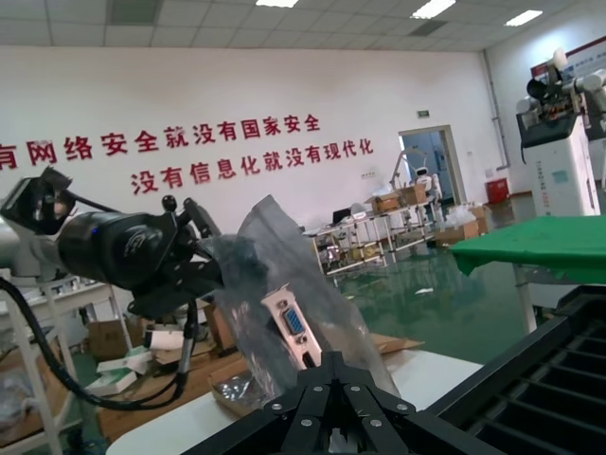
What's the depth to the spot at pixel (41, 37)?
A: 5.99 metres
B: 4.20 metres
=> B
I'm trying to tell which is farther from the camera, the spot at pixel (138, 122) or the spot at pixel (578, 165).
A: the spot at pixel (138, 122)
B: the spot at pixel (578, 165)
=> A
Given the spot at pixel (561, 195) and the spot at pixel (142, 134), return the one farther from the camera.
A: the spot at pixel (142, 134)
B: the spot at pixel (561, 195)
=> A
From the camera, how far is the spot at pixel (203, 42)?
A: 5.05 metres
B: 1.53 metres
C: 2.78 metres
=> A
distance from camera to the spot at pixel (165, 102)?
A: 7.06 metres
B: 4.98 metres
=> B
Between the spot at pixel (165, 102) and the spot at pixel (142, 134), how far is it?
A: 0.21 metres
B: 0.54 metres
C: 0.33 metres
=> B
